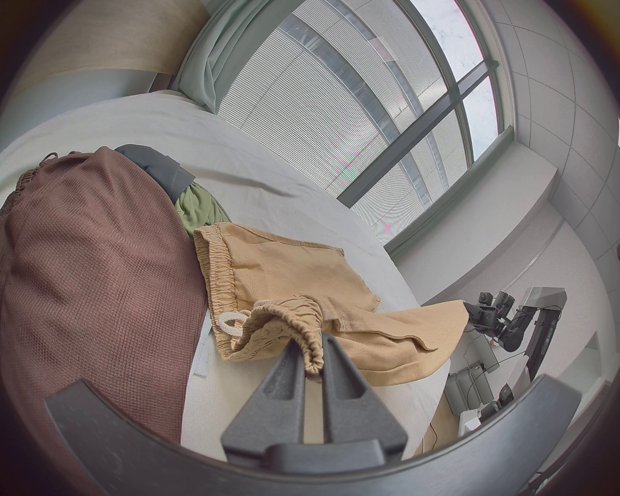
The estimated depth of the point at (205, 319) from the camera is 16.0cm.
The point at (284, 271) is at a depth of 28.9cm.
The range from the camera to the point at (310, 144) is 110.2cm.
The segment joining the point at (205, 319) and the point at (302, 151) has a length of 125.1cm.
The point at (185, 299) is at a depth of 14.9cm.
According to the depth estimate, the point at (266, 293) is 20.9cm from the camera.
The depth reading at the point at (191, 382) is 11.2cm.
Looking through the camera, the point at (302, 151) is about 112.3cm away.
